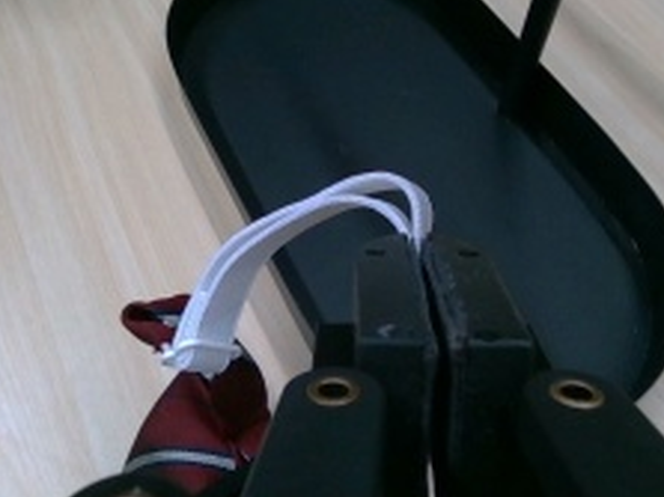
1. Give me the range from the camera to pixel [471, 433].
7.7 cm
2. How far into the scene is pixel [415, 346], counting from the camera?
7.7 cm
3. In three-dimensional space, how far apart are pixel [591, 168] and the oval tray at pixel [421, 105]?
8.7 cm
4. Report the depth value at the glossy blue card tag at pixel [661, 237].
Can't see any glossy blue card tag
